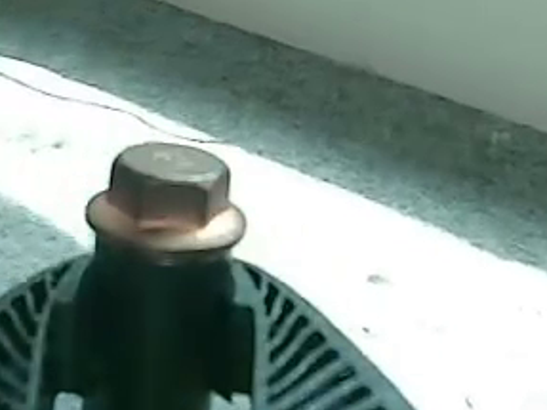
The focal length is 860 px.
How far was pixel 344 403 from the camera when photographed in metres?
0.098

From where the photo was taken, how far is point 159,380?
12.0cm

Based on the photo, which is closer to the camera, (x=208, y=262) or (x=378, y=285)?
(x=208, y=262)

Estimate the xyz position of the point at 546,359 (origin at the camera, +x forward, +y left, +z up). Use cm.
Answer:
(33.5, -10.0, -5.6)

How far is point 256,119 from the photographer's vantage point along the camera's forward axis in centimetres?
45.1

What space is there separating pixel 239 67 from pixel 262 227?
15.4 cm

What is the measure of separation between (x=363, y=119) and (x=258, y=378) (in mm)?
374

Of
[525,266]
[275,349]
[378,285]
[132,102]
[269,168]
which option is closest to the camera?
[275,349]

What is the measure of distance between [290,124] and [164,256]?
34.3 centimetres

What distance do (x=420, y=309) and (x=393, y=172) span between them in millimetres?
98

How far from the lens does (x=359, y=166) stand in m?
0.428

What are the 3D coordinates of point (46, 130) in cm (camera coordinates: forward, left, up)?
(41.1, 11.1, 3.6)

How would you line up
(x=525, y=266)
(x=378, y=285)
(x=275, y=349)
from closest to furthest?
(x=275, y=349), (x=378, y=285), (x=525, y=266)

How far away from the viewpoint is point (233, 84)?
0.478m

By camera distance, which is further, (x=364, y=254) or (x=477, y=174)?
(x=477, y=174)

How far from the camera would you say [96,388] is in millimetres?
122

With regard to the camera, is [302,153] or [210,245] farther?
[302,153]

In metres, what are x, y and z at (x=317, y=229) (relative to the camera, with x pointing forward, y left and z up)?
(0.380, -0.019, -0.011)

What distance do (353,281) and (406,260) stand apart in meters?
0.030

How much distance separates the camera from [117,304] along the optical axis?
11.5cm

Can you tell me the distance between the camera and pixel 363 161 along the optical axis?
1.415ft

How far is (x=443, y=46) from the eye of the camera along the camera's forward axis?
19.29 inches
